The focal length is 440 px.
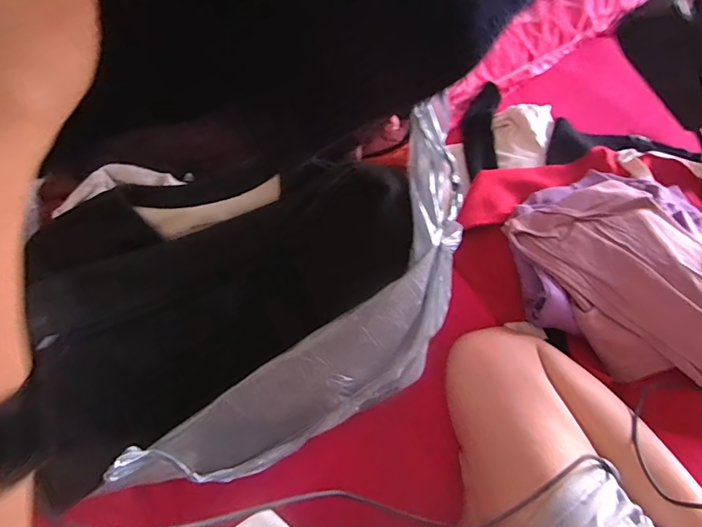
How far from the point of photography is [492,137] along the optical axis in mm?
779

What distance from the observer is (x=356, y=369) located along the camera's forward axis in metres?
0.43

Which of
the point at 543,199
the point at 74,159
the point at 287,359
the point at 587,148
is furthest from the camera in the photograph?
the point at 587,148

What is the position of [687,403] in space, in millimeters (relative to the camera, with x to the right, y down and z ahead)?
(432, 179, 558)

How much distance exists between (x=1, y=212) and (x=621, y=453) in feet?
1.99

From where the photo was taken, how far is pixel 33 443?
189 mm

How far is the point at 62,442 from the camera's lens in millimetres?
390

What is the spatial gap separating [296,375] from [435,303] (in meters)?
0.15

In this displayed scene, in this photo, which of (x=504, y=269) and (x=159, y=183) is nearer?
(x=159, y=183)

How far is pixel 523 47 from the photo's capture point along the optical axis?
0.83m

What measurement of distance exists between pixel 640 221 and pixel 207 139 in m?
0.58

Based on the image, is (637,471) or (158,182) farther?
(637,471)

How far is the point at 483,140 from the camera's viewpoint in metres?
0.78

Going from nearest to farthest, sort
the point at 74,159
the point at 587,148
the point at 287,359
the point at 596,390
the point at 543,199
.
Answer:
the point at 287,359 → the point at 74,159 → the point at 596,390 → the point at 543,199 → the point at 587,148

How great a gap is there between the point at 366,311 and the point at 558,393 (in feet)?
0.96

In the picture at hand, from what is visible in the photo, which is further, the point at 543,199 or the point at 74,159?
the point at 543,199

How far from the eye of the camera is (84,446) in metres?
0.40

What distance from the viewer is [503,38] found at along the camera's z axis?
80.3cm

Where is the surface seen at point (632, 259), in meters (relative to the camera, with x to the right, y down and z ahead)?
(0.377, -0.006, 0.574)

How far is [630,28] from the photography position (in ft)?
0.68

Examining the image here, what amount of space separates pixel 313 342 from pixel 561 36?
823 mm

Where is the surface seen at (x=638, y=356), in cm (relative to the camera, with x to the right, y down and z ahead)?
(37.8, 12.1, 57.0)

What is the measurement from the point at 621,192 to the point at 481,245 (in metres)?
0.22
